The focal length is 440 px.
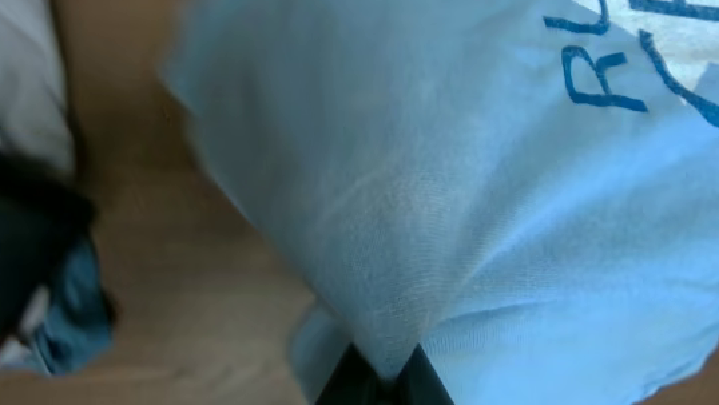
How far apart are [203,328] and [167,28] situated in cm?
22.7

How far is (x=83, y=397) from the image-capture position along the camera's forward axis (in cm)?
35.9

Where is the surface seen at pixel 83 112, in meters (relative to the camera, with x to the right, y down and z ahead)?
(-0.190, -0.062, 0.310)

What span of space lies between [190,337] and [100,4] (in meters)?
0.251

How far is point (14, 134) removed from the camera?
0.266 metres

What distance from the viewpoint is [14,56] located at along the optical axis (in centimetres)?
26.0

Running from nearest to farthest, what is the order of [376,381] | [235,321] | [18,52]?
1. [376,381]
2. [18,52]
3. [235,321]

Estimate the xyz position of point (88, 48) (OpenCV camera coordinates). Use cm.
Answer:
(-18.2, -10.4, 30.1)

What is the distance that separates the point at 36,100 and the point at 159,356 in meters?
0.207

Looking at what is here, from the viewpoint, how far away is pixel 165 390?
0.367 m

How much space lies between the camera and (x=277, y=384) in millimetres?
380

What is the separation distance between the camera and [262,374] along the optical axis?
376mm

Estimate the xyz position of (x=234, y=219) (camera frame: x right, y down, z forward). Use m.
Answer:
(-0.096, 0.013, 0.341)

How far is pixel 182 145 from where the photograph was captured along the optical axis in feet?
1.060

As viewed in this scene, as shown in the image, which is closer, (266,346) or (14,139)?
(14,139)

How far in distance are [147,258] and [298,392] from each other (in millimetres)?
170

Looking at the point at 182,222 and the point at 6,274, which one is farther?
the point at 182,222

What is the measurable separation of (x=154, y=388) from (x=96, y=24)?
11.00 inches

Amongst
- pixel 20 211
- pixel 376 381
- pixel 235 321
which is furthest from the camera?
pixel 235 321

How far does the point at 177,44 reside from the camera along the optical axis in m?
0.307

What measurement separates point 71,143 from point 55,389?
0.666ft

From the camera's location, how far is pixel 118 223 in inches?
13.01

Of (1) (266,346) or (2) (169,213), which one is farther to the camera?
(1) (266,346)
